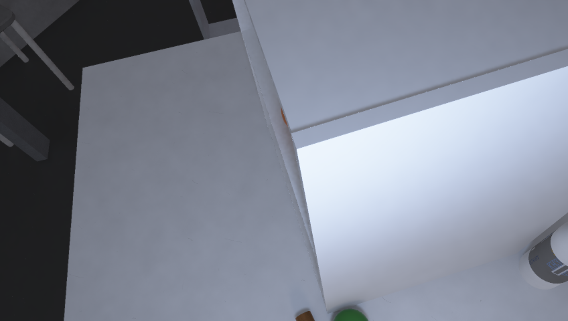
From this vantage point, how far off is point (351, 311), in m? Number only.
0.602
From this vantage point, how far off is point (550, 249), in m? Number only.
0.550
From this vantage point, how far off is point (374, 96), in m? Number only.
0.220
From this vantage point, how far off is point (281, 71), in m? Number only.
0.237
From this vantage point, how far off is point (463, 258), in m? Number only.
0.574
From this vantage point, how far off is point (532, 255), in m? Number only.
0.604
